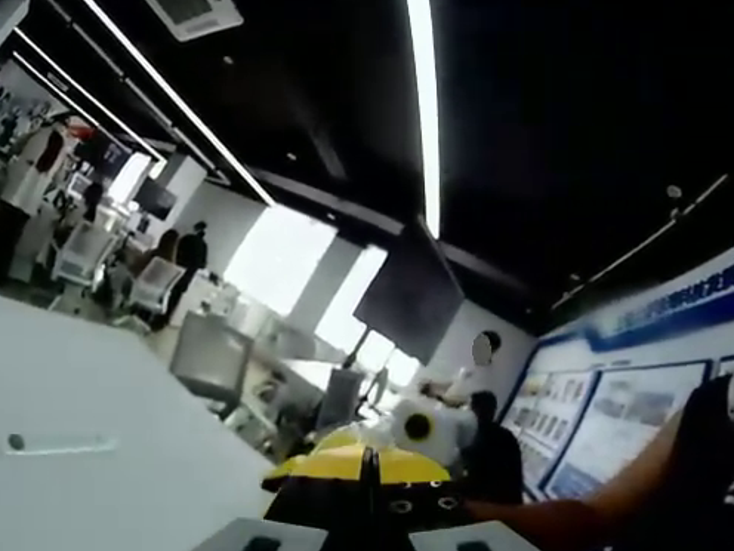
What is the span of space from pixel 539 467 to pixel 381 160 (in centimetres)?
340.7

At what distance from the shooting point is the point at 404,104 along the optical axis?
7.696 ft

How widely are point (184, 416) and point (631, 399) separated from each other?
2.283 meters

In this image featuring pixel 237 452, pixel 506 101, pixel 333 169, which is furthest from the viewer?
pixel 333 169

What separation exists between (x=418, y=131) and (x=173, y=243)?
100.91 inches

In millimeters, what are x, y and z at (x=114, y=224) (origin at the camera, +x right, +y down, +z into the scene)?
(-4641, -1051, 4342)

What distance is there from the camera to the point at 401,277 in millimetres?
928

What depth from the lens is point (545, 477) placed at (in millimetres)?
1735

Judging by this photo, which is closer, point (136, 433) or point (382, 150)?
point (136, 433)

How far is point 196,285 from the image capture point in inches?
156.04

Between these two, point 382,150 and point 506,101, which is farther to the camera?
point 382,150

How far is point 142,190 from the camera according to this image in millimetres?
2678

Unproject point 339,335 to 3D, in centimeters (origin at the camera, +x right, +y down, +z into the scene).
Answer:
(-42.6, 92.9, 480.3)

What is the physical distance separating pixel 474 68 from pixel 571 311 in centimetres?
305.0

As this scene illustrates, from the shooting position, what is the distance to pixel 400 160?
3.180 meters

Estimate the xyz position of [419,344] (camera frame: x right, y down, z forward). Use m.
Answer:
(0.197, 0.256, 1.142)

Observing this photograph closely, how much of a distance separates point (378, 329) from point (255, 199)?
5.631 m

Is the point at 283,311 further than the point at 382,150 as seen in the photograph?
Yes

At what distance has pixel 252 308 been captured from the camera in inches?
180.75

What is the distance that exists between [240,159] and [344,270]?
2519 millimetres

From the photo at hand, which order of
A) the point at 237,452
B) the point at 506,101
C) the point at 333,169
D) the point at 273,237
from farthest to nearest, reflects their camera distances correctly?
the point at 273,237 > the point at 333,169 > the point at 506,101 > the point at 237,452

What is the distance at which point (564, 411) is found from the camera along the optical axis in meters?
2.146

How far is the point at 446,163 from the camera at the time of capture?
2710 millimetres
